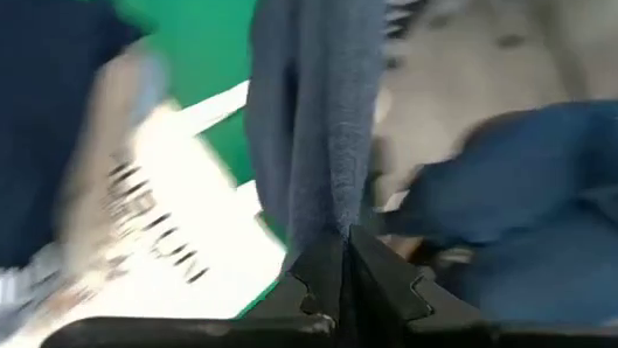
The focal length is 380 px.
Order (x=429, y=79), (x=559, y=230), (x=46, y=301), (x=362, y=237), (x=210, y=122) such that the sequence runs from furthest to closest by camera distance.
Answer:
(x=429, y=79) > (x=559, y=230) > (x=210, y=122) > (x=46, y=301) > (x=362, y=237)

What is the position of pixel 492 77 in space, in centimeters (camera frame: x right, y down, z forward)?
(97.2, -51.2, 203.6)

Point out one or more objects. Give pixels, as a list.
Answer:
- garment [323, 214]

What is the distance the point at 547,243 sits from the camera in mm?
729

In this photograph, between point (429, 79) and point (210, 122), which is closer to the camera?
point (210, 122)

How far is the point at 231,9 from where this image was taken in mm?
541

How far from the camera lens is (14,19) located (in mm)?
321

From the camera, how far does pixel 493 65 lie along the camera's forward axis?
207.2cm

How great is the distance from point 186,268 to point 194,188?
89 millimetres

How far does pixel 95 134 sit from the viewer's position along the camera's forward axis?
1.174 feet

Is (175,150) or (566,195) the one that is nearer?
(175,150)

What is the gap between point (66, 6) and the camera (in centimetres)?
35.2

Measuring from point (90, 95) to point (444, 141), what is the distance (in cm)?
167.2

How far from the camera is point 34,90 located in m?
0.308

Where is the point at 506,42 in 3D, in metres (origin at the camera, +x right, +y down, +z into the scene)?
(1.114, -0.744, 2.168)

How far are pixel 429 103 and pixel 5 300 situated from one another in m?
1.840

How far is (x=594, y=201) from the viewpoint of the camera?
0.720 m

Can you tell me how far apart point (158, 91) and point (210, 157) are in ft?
0.338
